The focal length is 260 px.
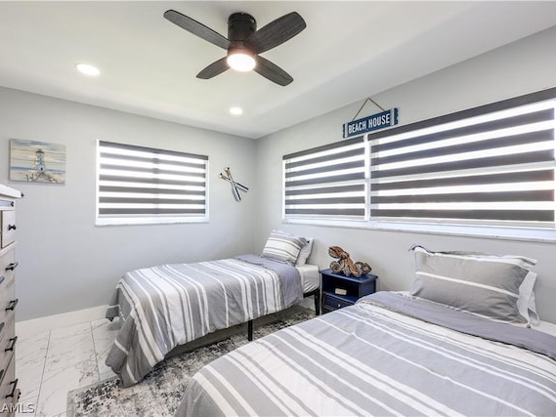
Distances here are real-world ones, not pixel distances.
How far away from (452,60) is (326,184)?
1.77 metres

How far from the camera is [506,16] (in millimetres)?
1694

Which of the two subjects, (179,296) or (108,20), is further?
(179,296)

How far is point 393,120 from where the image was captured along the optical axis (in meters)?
2.65

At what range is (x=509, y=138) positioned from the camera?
6.51 ft

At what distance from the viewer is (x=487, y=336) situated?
1408mm

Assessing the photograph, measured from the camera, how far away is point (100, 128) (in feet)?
10.5

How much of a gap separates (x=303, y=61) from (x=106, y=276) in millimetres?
3329

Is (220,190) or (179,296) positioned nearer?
(179,296)

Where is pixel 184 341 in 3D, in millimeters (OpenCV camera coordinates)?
(-809, 1146, 2229)

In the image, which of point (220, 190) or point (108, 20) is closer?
point (108, 20)

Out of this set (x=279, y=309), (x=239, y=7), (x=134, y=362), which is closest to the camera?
(x=239, y=7)

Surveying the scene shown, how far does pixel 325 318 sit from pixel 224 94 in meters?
2.46

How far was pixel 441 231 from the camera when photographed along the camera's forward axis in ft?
7.54

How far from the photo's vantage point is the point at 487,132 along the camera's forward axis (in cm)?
209

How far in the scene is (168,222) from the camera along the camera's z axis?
12.2 ft

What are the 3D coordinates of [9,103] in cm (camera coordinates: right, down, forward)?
(-281, -110, 270)

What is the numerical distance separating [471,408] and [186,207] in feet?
12.3

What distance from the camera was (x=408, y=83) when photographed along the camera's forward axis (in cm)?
254

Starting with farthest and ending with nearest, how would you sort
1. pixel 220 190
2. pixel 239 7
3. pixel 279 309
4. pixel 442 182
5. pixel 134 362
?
1. pixel 220 190
2. pixel 279 309
3. pixel 442 182
4. pixel 134 362
5. pixel 239 7

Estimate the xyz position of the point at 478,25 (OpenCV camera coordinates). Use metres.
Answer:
(1.37, -1.25, 1.78)

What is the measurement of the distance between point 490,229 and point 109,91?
3855mm

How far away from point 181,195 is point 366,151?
268cm
